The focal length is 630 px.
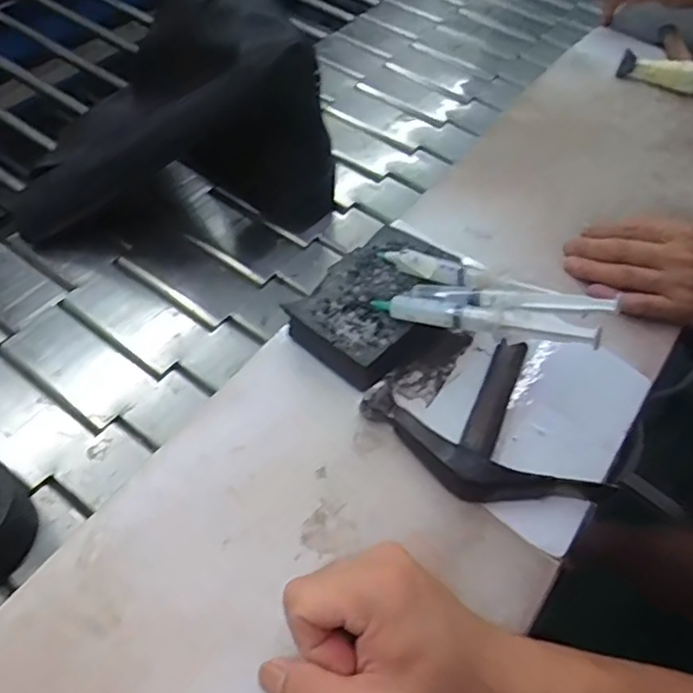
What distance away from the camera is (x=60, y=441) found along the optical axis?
0.473 m

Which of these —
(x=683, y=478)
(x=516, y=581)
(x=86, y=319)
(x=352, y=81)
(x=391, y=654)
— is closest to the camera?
(x=391, y=654)

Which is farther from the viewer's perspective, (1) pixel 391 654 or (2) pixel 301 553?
(2) pixel 301 553

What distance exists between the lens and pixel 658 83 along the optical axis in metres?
0.725

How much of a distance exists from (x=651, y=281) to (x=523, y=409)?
0.515ft

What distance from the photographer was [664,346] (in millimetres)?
497

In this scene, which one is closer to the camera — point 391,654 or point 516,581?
point 391,654

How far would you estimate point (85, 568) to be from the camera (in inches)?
14.57

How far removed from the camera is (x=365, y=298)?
1.516ft

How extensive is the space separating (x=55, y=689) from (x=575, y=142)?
651 millimetres

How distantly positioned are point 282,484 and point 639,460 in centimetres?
99.5

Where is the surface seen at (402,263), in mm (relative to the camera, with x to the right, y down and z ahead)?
(42, -63, 476)

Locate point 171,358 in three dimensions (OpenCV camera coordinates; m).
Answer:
(-0.146, 0.010, 0.523)

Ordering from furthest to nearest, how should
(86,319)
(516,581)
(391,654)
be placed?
(86,319) > (516,581) > (391,654)

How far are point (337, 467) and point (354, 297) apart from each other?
0.411ft

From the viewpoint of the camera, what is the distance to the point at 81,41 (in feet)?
2.790

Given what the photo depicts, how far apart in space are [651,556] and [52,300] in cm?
76.6

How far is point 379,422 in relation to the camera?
1.430ft

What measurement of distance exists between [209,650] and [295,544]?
75 mm

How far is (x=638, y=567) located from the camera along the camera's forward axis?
0.823 metres

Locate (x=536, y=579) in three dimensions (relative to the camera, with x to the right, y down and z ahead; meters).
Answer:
(0.117, 0.143, 0.386)

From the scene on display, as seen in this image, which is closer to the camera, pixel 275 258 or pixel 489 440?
pixel 489 440

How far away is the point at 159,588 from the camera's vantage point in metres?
0.367
